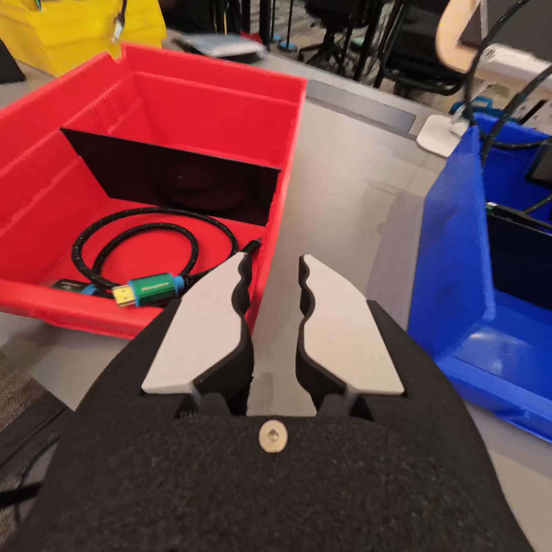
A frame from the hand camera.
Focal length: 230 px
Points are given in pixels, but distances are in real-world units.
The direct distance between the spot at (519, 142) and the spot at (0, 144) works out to 49 cm.
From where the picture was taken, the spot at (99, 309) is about 14 cm away.
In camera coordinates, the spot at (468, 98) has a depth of 25 cm.
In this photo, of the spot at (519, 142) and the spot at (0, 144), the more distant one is the spot at (519, 142).
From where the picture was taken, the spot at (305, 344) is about 7 cm away.
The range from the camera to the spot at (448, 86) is 136 cm.
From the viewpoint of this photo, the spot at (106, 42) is 48 cm away.
